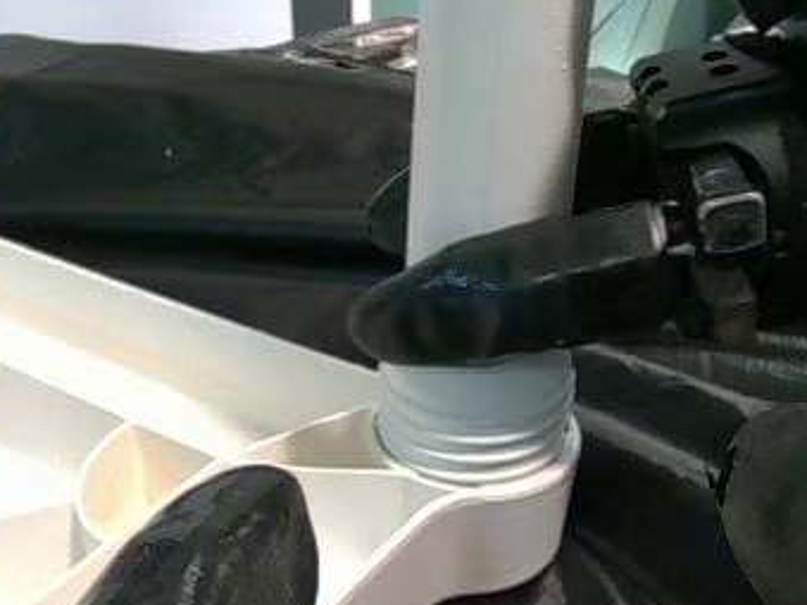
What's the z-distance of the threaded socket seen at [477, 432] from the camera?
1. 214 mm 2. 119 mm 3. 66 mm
1. 214 mm
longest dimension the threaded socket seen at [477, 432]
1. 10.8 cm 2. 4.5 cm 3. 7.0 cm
2. 4.5 cm
